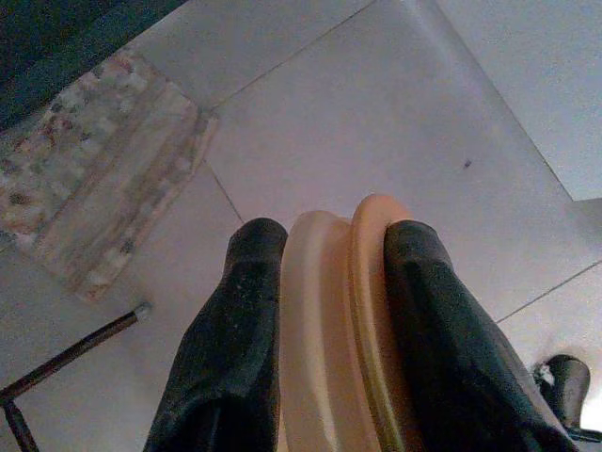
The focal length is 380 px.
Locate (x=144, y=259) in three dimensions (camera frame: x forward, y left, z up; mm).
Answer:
(704, 292, -63)

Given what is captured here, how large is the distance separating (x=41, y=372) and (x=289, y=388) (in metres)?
0.703

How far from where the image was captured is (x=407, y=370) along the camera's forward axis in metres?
0.064

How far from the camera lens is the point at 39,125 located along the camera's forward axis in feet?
2.356

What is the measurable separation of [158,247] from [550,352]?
0.697 metres

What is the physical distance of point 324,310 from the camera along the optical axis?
0.074 metres

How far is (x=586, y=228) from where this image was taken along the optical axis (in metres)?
0.627

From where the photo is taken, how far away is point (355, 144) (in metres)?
0.674

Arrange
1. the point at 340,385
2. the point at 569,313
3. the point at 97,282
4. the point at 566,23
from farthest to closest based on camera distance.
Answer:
the point at 97,282
the point at 569,313
the point at 566,23
the point at 340,385

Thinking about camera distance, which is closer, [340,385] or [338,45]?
[340,385]

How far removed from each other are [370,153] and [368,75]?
0.137 meters

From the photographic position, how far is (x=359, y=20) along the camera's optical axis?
0.677m

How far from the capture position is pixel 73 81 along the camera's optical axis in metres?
0.698

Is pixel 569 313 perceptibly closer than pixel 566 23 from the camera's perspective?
No

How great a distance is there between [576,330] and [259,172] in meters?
0.592

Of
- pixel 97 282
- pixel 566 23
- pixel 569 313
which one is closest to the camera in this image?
pixel 566 23

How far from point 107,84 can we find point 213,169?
248 mm

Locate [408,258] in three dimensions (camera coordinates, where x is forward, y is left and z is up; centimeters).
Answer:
(7.5, -2.0, -0.6)

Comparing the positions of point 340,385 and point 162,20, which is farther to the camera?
point 162,20

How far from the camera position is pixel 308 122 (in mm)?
683

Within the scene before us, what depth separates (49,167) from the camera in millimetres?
718

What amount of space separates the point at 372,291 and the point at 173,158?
2.241 feet

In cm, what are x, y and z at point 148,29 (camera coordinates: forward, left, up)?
(69.8, 28.3, 35.7)
